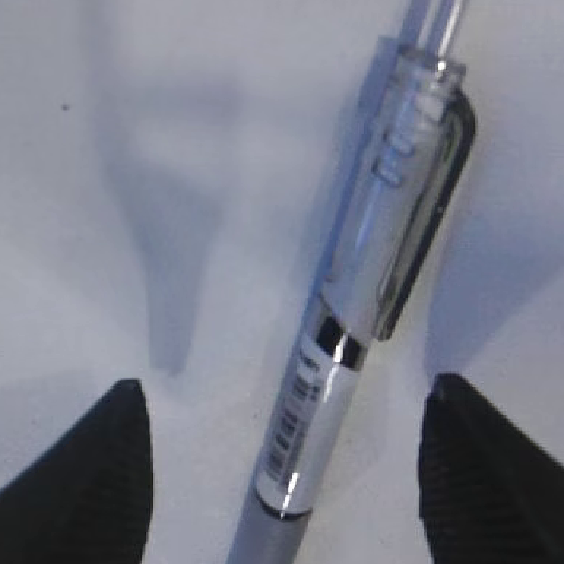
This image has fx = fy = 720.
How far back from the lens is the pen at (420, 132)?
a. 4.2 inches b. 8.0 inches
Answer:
a
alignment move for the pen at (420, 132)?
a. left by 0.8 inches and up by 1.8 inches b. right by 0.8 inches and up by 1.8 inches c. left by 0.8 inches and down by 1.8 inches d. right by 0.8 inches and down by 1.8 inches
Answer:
b
